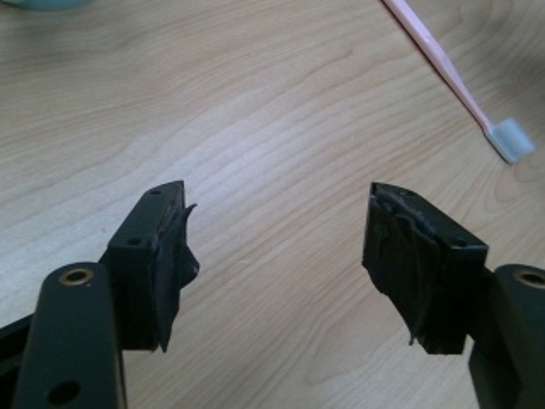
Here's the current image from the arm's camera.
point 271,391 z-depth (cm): 15
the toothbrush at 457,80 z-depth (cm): 27
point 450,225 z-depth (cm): 8
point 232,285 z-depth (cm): 16
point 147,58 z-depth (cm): 18
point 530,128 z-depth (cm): 29
